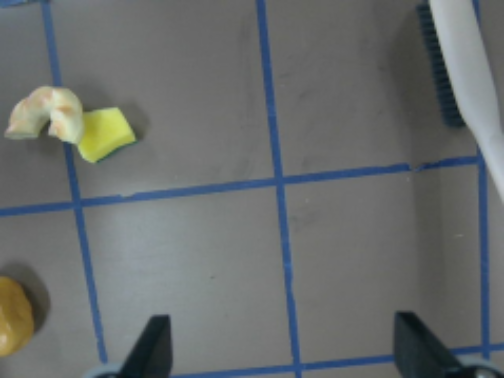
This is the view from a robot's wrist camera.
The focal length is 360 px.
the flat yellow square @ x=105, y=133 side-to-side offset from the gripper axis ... Left: 178 millimeters.
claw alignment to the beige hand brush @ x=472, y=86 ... Right: 207 millimeters and up: 142 millimeters.
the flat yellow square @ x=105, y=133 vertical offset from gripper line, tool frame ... Up: 97 millimeters.
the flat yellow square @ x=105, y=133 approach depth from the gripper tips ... 256 millimeters.
